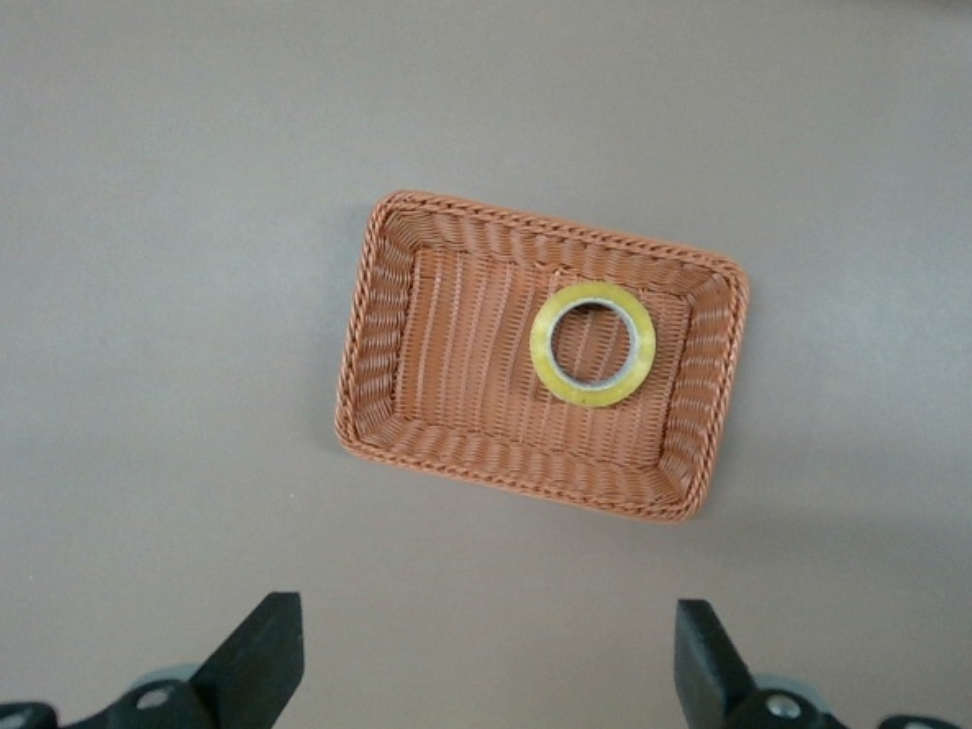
- How far sideways must you move the gripper to be aligned with the tape? Tell me briefly.
- Estimate: 0.059 m to the right.
- From the fingertips, how far forward (along the gripper axis) is the tape? Tell me briefly.
- 0.413 m from the fingertips.
- My camera shows the tape; should I move up or down in this frame to point straight at it? Tell me briefly.
- In the picture, up.
